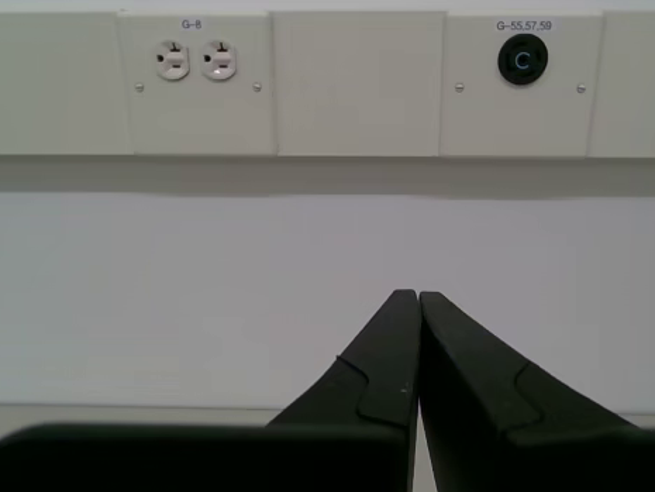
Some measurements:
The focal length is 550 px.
Compute the norm of the vector from the wall outlet panel at (197, 61) to the spot at pixel (589, 324). Answer in cm. Tell me briefly.
Answer: Just about 43 centimetres.
For the log: distance between the spot at pixel (233, 57) and the spot at pixel (409, 351) (cm)? Tell me briefly.
Answer: Roughly 38 centimetres.
distance from camera to the spot at pixel (233, 57) (cm)? Answer in a sentence.
Answer: I'd say 41 centimetres.
Order the wall outlet panel at (197, 61) and the spot at pixel (589, 324) by distance to the camera: which is closest? Answer in a sentence.
Answer: Pretty sure it's the wall outlet panel at (197, 61).
Could you check which is nearer to the camera, the spot at pixel (409, 351) or the spot at pixel (72, 74)? Answer in a sentence.
Answer: Pretty sure it's the spot at pixel (409, 351).
